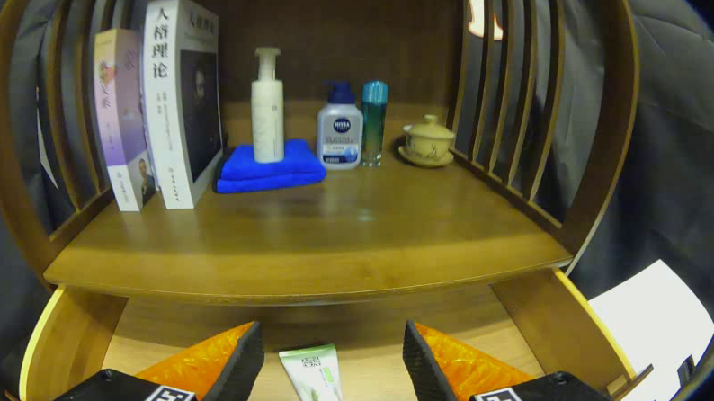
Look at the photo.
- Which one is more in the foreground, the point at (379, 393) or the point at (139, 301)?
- the point at (379, 393)
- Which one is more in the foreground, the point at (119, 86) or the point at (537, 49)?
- the point at (119, 86)
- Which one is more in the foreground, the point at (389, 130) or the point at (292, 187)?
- the point at (292, 187)
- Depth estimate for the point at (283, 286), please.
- 19.8 cm
